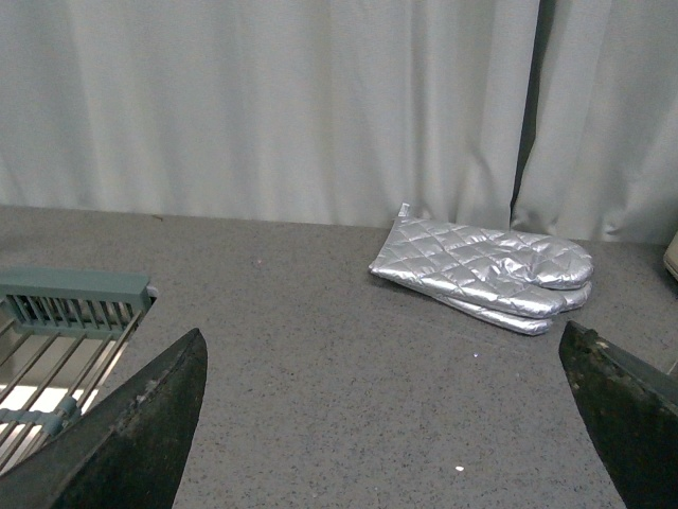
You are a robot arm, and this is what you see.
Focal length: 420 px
Question: Depth reading at the spot at (411, 458)?
Answer: From where the picture was taken, the spot at (411, 458) is about 13.6 inches away.

Question: Range to the spot at (262, 18)?
Answer: Judging by eye, the spot at (262, 18) is 20.2 inches from the camera.

Question: The spot at (644, 23) and the spot at (104, 427): which one is nearer to the camera?
Answer: Out of the spot at (644, 23) and the spot at (104, 427), closest to the camera is the spot at (104, 427).

Question: how far between the spot at (262, 18) and the spot at (411, 458)
Answer: Going straight from the spot at (262, 18) to the spot at (411, 458) covers 20.1 inches.

Question: which is deeper the spot at (629, 138) or the spot at (622, 364)
Answer: Of the spot at (629, 138) and the spot at (622, 364), the camera is farther from the spot at (629, 138).

